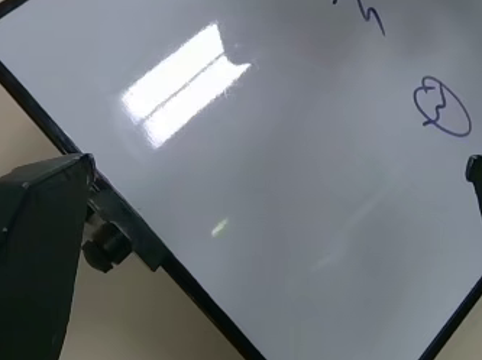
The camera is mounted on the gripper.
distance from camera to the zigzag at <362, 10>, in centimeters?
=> 23.5 cm
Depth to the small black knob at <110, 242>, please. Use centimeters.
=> 18.2 cm
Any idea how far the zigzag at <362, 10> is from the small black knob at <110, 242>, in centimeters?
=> 13.6 cm
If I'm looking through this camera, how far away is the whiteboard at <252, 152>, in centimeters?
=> 20.7 cm
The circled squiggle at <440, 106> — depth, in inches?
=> 9.2 in
